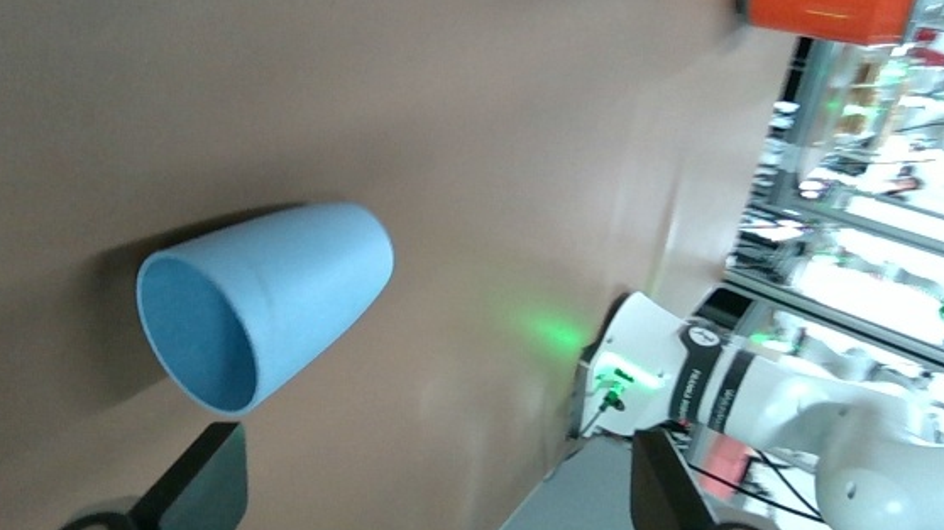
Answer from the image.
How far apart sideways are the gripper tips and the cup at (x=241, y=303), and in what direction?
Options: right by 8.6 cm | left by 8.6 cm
left by 8.6 cm
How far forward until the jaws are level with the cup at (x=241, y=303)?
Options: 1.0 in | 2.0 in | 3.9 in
3.9 in
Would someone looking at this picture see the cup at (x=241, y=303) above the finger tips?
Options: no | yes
yes
